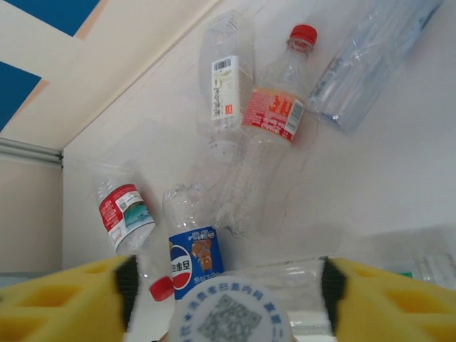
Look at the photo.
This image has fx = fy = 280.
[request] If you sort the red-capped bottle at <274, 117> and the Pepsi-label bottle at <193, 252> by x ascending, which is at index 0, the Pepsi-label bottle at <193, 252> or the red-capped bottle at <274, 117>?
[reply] the Pepsi-label bottle
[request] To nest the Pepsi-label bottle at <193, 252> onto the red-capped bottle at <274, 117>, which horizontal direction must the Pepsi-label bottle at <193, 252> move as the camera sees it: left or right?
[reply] right
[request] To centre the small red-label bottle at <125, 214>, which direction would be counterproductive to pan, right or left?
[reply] right
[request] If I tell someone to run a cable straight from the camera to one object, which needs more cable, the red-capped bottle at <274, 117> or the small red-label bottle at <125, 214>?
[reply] the small red-label bottle
